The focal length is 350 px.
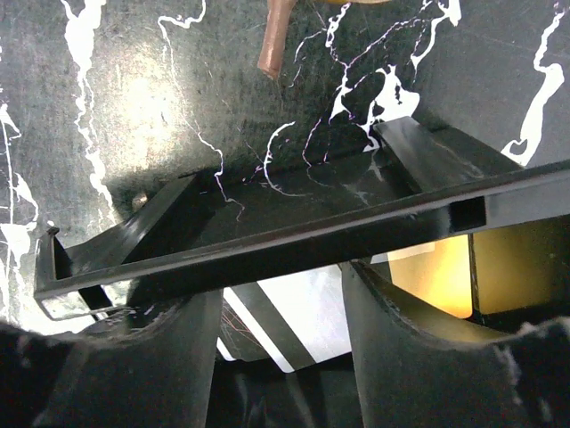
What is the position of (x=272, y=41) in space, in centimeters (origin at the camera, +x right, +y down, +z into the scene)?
(-0.4, -4.8, 9.4)

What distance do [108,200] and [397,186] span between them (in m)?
0.131

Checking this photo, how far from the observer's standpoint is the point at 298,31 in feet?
0.417

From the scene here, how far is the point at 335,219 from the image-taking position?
0.077m

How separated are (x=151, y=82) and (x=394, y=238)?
0.377 ft

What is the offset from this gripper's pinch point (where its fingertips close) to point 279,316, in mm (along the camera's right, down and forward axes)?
(-3, 30, 25)

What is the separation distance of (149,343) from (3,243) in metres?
0.163

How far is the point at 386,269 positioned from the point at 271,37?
0.109m

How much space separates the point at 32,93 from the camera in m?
0.142

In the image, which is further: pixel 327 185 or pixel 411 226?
pixel 327 185

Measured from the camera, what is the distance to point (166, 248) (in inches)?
4.28

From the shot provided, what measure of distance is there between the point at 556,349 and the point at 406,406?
4.4 cm

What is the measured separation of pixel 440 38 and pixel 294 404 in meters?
0.175

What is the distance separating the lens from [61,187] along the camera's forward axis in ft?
0.526

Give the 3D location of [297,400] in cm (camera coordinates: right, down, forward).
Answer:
(0.4, 9.3, 17.7)

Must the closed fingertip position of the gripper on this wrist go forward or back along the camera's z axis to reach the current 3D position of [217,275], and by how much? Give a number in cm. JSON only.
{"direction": "back", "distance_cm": 6.7}

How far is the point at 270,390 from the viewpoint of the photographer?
0.182 m

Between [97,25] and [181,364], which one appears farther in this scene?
[97,25]

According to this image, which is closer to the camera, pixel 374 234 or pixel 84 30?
pixel 374 234

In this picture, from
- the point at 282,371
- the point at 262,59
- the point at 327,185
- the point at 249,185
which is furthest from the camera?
the point at 282,371

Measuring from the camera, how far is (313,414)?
0.171 meters

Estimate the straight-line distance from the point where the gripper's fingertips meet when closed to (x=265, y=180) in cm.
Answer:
3.6

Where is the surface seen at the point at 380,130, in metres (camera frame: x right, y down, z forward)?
(0.035, -0.033, 0.131)

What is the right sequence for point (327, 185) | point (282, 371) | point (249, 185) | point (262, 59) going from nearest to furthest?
point (262, 59)
point (327, 185)
point (249, 185)
point (282, 371)

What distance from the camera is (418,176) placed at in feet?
0.304

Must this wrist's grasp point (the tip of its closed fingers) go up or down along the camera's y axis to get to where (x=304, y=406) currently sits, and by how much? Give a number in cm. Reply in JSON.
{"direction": "down", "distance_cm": 7.5}

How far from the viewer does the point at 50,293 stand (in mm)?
86
